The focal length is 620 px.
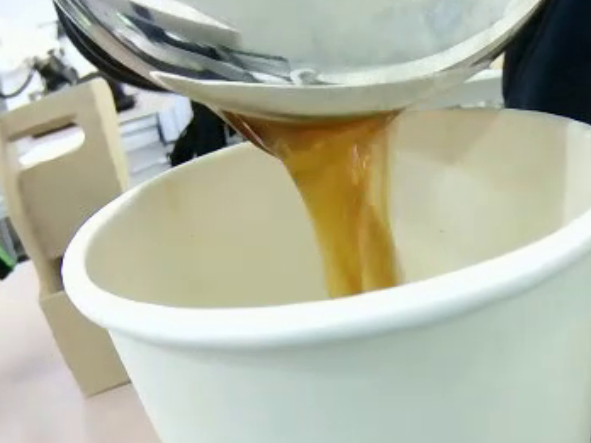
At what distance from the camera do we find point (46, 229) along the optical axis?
1.656 ft

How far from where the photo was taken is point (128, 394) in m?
0.457

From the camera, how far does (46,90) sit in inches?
82.76

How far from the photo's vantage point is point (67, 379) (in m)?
0.498

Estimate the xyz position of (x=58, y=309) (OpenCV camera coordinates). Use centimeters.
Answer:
(-18.0, 6.2, 44.1)

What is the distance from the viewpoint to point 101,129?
49.5 cm

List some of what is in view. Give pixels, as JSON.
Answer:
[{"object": "white paper cup", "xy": [379, 409]}]

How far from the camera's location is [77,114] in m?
0.488

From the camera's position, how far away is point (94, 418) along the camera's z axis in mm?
435

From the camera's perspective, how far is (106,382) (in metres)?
0.471
